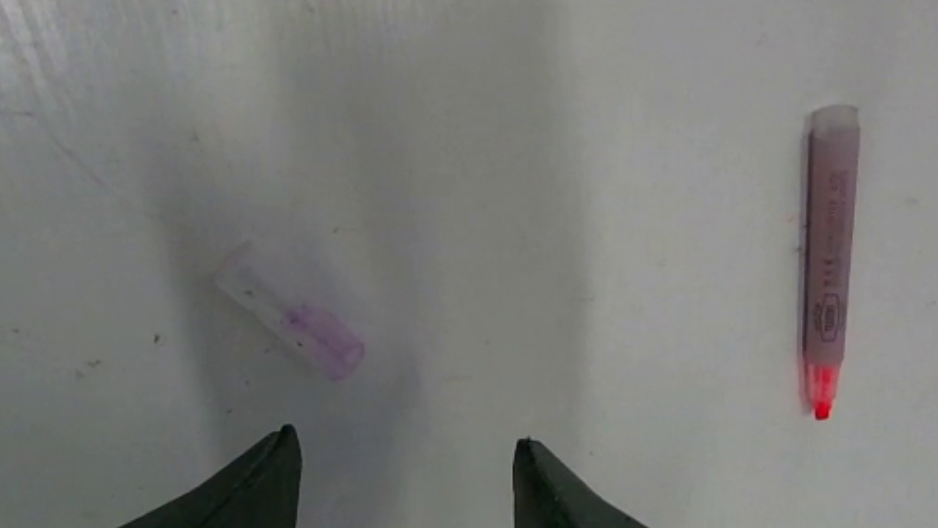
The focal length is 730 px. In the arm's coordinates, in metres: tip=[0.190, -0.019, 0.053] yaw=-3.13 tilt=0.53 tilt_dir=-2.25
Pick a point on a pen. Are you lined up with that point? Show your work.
Pen: pixel (836, 123)
Where the gripper would land: (351, 353)
Offset right in the image ≈ 0.134 m
Offset up in the image ≈ 0.053 m
Image right, in the arm's axes = (cos(yaw), sin(yaw)) = (cos(-3.13), sin(-3.13)) = (-1.000, -0.012)
Image up, in the arm's axes = (-sin(yaw), cos(yaw)) = (0.012, -1.000)
Move = offset right × image right + offset up × image up = 0.134 × (-1.000, -0.012) + 0.053 × (0.012, -1.000) = (-0.133, -0.055) m
New position = tip + move = (0.190, -0.019) + (-0.133, -0.055) = (0.057, -0.074) m
Length of the move = √((-0.133)² + (-0.055)²) = 0.144 m
Lined up (within 0.02 m)? 0.144 ≥ 0.02, so no
